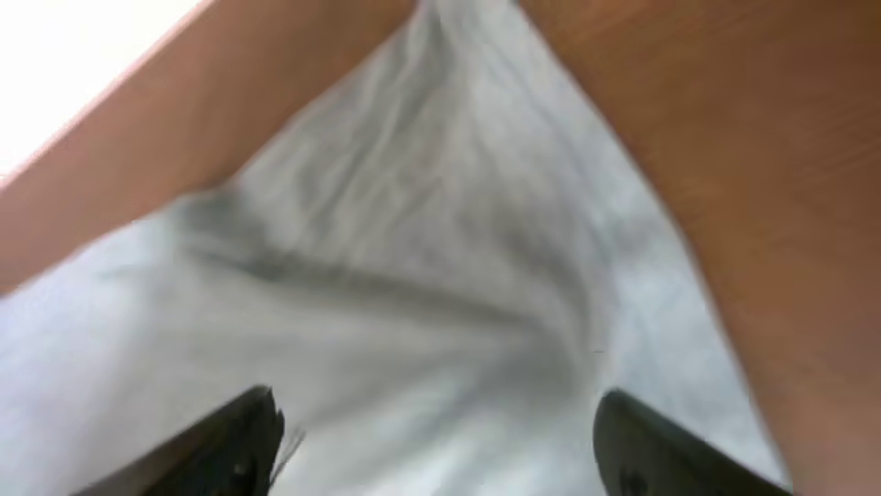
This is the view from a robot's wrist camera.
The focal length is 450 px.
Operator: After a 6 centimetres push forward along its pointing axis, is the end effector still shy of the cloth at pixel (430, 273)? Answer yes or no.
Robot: Yes.
